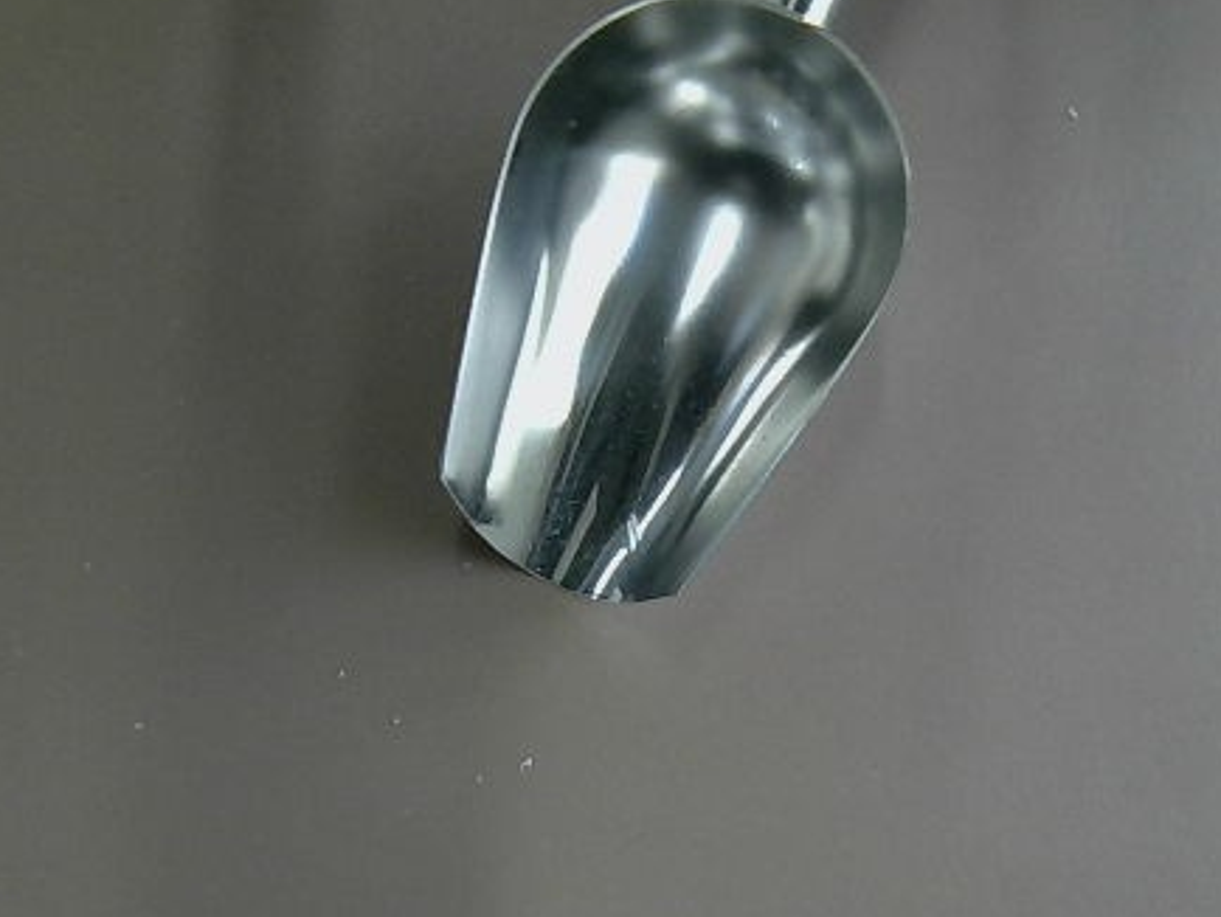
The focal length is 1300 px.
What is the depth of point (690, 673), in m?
0.34
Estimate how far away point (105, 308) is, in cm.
34.0
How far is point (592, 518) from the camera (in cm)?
32.8
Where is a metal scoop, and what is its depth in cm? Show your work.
Position in the image: (673, 296)
Edges: (492, 211), (873, 320)
Apparent span = √((873 − 492)² + (320 − 211)²) = 396 px
Real span ≈ 9.4 cm
Depth = focal length × real span / apparent span = 1300 × 9.4 / 396 = 30.9 cm
